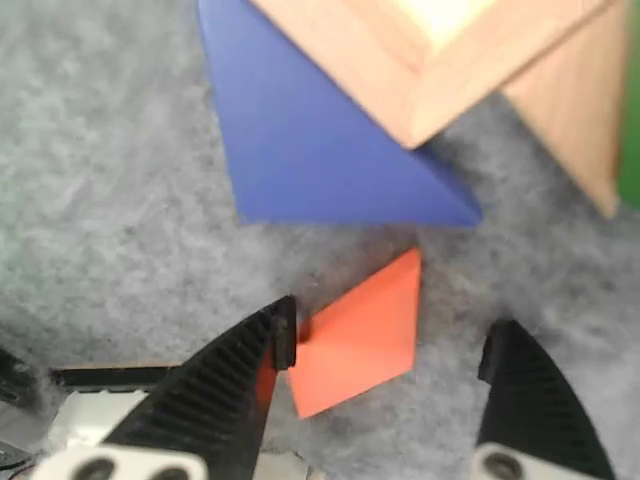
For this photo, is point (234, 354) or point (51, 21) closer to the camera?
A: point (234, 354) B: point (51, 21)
B
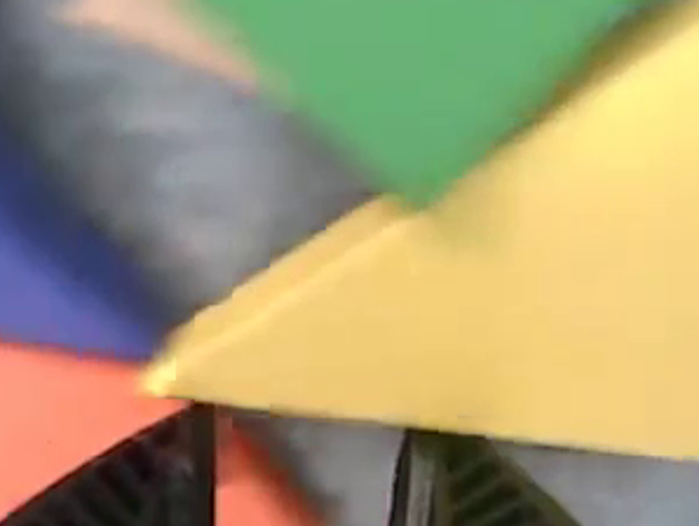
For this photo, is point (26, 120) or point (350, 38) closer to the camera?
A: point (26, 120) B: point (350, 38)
B
